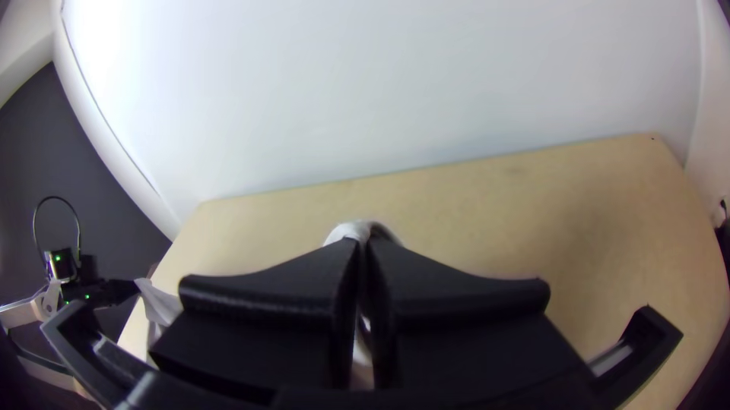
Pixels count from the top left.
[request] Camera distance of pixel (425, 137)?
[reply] Around 43.5 cm.
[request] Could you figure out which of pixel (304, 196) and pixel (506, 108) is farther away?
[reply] Pixel (304, 196).
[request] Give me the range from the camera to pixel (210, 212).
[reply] Around 67.5 cm.
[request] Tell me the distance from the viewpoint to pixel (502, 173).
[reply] Around 34.9 cm.
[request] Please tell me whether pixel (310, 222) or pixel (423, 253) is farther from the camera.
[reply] Pixel (310, 222).
